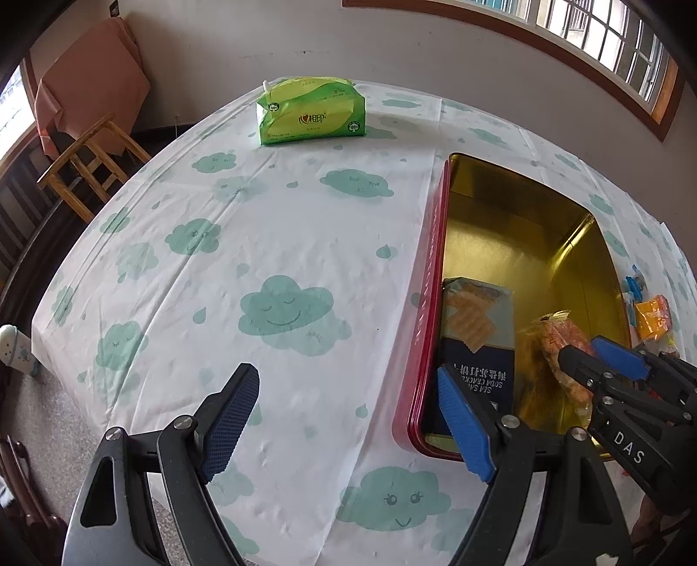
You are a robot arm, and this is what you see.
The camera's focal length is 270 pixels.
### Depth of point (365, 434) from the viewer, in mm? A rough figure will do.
144

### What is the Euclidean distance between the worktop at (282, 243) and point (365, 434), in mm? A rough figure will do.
155

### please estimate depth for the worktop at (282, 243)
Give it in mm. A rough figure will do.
212

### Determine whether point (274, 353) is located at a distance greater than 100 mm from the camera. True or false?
True

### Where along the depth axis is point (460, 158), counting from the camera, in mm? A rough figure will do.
204

